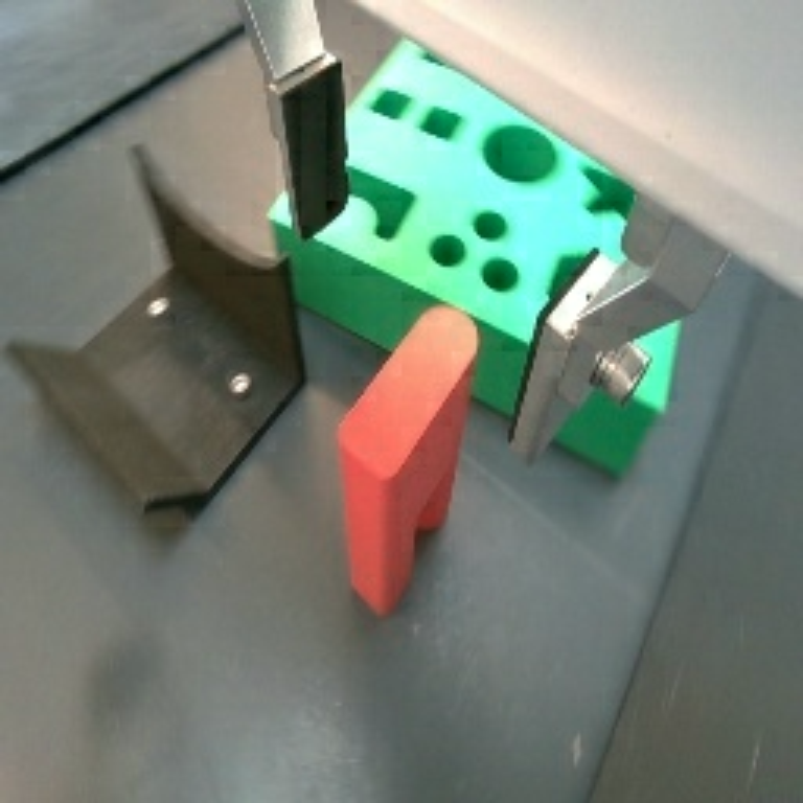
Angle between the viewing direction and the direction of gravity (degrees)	36 deg
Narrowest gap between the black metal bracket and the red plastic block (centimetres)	8 centimeters
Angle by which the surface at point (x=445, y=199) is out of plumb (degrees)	90 deg
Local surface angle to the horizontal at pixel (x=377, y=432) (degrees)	1 deg
